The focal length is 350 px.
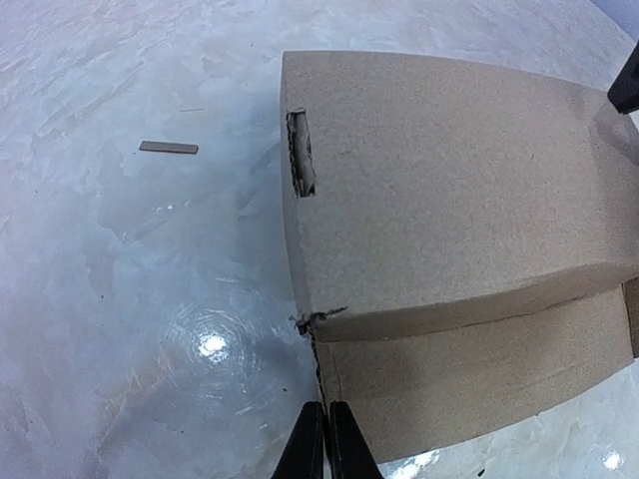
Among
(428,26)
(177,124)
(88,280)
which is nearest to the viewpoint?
(88,280)

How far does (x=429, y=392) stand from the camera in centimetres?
12.1

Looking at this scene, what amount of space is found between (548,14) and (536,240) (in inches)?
13.19

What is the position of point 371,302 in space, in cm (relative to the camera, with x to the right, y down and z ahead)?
(1.2, 1.5, 8.3)

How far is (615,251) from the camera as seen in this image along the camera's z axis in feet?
0.334

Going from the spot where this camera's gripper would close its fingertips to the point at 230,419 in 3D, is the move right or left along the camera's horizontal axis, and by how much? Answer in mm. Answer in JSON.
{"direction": "left", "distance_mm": 34}

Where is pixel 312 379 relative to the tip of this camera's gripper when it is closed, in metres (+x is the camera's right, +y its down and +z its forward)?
(-0.004, 0.001, 0.029)

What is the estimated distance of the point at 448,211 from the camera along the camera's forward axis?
0.095 metres

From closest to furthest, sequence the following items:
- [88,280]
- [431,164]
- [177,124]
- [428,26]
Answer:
[431,164] < [88,280] < [177,124] < [428,26]

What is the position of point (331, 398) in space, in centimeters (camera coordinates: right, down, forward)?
(0.4, 5.7, 11.8)

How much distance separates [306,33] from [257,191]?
116 millimetres

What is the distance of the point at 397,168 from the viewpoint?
0.321 ft

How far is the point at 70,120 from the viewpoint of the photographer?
0.154 meters

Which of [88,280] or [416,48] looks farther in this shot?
[416,48]

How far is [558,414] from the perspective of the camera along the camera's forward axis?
123 millimetres

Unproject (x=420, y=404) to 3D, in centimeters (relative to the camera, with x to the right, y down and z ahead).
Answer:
(3.8, 6.2, 11.9)

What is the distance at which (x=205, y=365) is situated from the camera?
0.121 meters

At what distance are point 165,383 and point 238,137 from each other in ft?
0.367

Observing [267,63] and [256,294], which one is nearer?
[256,294]

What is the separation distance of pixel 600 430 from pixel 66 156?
30.9cm

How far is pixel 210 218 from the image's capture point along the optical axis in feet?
0.465

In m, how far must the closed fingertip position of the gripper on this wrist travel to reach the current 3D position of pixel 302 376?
0.030

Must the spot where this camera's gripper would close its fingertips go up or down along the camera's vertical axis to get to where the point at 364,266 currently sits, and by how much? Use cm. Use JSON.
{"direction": "up", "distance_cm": 4.4}

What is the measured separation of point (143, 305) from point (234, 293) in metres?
0.038

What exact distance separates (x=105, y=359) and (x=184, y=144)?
10.2 centimetres

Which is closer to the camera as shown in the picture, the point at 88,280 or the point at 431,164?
the point at 431,164

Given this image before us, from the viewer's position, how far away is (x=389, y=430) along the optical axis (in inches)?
4.57
